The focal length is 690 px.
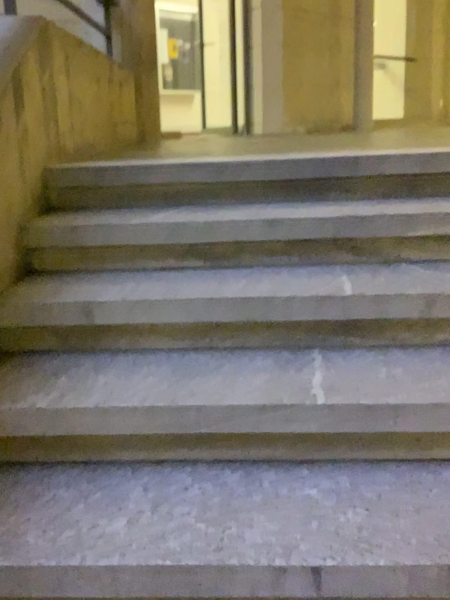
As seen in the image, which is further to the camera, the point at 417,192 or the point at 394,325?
the point at 417,192

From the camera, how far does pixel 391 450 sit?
1.54 meters

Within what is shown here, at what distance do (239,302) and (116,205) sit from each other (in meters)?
0.68

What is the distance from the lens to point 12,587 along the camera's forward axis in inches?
49.2

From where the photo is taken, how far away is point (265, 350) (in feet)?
5.86

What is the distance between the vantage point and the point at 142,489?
4.72ft

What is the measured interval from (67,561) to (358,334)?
3.11 feet

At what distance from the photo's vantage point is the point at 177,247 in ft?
6.73

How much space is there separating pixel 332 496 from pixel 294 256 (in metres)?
0.80

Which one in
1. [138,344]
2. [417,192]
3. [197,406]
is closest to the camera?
[197,406]

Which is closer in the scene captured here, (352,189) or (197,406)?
(197,406)

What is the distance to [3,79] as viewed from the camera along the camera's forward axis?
198cm

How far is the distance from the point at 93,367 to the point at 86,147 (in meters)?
1.59

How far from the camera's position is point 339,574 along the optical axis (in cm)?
123

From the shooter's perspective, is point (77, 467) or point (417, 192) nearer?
point (77, 467)

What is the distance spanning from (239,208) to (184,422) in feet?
2.93

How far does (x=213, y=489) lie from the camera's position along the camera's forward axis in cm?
143

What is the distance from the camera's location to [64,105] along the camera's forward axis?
8.60 feet

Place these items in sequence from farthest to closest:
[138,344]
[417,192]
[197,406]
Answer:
[417,192], [138,344], [197,406]

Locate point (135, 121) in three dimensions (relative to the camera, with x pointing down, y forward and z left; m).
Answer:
(-1.16, 4.44, 0.58)

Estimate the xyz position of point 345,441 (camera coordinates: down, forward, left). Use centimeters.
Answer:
(31, 156, -27)

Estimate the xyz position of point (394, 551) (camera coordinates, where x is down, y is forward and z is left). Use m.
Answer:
(0.43, 1.23, -0.29)

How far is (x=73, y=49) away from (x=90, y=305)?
148 centimetres
